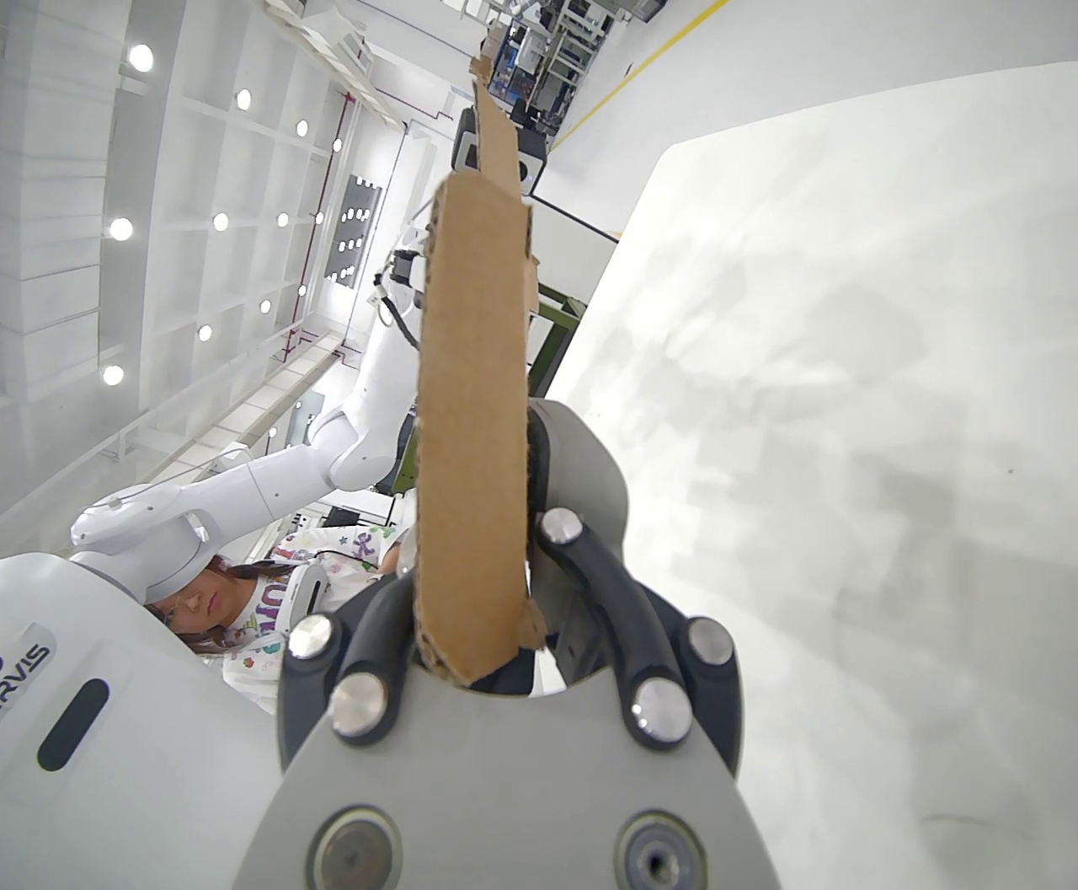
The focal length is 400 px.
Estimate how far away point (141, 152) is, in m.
3.397
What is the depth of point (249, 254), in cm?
515.4
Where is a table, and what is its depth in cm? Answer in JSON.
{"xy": [841, 422], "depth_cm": 22.6}
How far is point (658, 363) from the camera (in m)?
0.421
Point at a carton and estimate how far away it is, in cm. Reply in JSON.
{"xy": [472, 336], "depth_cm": 7.6}
